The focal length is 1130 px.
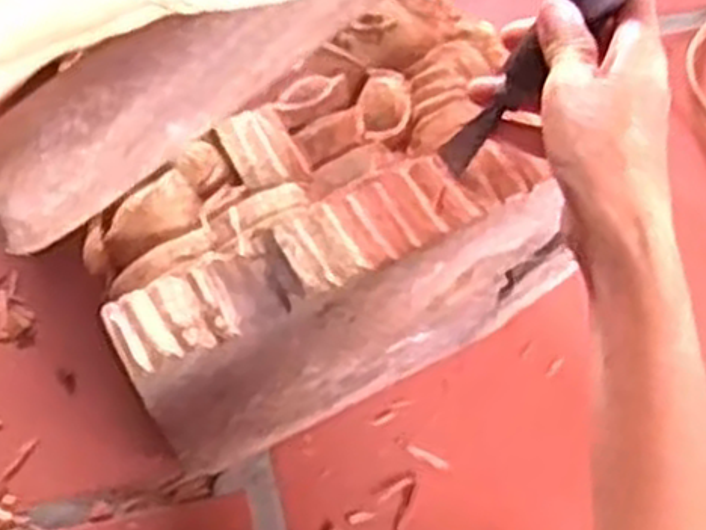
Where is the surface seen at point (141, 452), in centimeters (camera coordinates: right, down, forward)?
(-13.3, 11.8, 72.6)

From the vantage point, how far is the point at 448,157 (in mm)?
557

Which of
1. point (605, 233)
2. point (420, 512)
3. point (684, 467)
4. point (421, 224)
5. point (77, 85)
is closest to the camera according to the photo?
point (77, 85)

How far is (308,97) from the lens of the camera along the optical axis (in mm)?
588

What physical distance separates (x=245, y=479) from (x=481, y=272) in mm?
218

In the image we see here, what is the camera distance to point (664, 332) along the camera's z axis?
0.421 m

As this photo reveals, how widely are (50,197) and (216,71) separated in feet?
0.187

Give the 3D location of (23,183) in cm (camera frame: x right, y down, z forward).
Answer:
(-8.2, -2.0, 28.5)

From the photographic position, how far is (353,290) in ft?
1.825

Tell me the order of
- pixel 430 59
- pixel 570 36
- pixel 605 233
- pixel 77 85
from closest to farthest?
pixel 77 85 < pixel 605 233 < pixel 570 36 < pixel 430 59

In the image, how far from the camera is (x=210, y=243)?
0.563m

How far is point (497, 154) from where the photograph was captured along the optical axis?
55.8 cm

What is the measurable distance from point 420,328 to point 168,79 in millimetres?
377

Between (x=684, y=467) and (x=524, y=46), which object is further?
(x=524, y=46)

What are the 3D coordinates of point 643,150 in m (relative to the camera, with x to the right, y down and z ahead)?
(0.118, -0.047, 0.456)

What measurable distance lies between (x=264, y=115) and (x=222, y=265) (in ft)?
0.284

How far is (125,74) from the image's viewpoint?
0.300 m

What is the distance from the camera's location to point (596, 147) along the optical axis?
0.454 metres

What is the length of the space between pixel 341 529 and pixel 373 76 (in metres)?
0.287

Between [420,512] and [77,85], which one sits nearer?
[77,85]

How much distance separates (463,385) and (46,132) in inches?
19.32

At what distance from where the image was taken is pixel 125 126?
298mm
